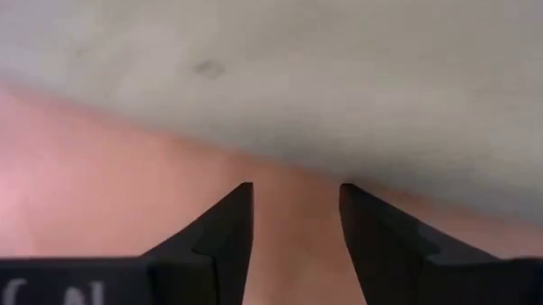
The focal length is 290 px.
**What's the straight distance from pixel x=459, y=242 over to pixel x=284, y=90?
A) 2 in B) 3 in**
B) 3 in

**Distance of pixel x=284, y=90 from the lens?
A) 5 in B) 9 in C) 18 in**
A) 5 in

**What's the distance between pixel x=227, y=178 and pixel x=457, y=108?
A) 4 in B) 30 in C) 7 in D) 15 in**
A) 4 in

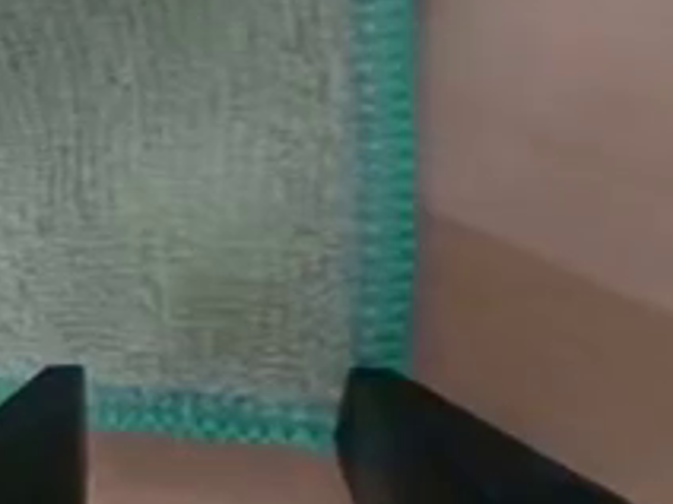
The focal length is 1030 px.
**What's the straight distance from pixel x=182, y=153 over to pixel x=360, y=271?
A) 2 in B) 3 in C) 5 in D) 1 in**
D) 1 in

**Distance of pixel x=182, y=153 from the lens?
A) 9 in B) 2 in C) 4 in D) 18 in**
C) 4 in

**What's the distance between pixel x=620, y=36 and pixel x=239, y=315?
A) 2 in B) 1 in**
A) 2 in

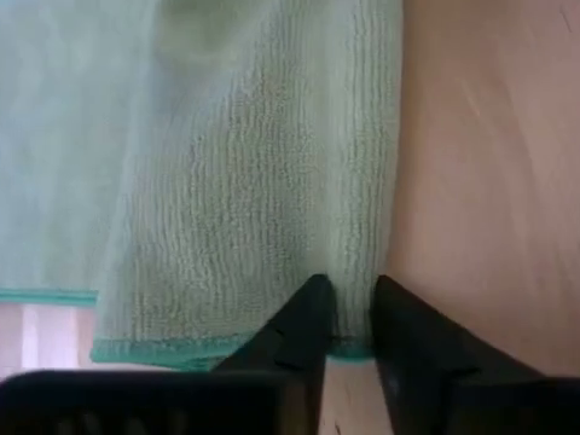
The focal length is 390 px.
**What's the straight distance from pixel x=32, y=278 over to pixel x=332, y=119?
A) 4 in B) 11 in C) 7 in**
C) 7 in

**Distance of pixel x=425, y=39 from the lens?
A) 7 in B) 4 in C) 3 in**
B) 4 in

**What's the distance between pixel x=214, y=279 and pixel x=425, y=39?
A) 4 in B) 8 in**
A) 4 in

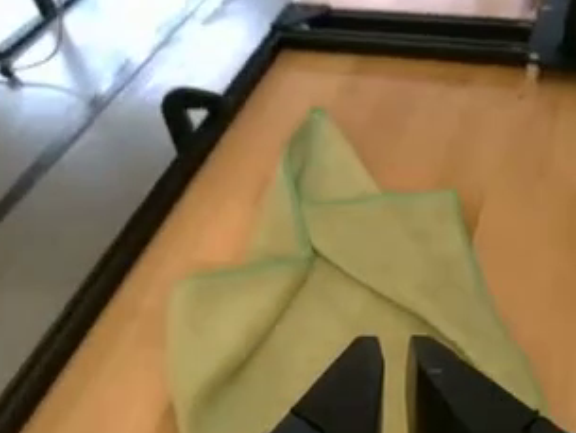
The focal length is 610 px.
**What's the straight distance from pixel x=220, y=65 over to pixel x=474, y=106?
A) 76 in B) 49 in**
A) 76 in

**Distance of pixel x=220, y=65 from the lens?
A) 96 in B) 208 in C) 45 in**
A) 96 in

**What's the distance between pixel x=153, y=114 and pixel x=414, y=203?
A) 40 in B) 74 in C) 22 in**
B) 74 in

